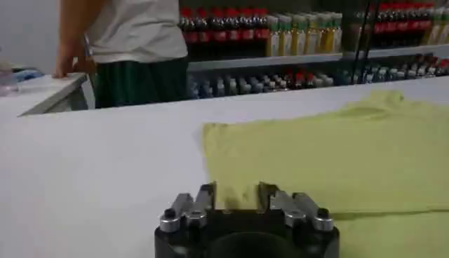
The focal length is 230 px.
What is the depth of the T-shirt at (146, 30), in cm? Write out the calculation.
True size ≈ 28.4 cm
Endpoints: (87, 31), (179, 30)
Apparent size = sqrt((179 - 87)^2 + (31 - 30)^2) = 92 px
Distance = focal length * true size / apparent size = 230 * 28.4 / 92 = 71.0 cm
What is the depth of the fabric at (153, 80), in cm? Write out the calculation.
True size ≈ 30.9 cm
Endpoints: (97, 86), (186, 78)
Apparent size = sqrt((186 - 97)^2 + (86 - 78)^2) = 89 px
Distance = focal length * true size / apparent size = 230 * 30.9 / 89 = 79.9 cm
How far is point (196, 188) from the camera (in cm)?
26.4
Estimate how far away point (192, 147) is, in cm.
34.2
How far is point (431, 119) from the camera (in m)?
0.394
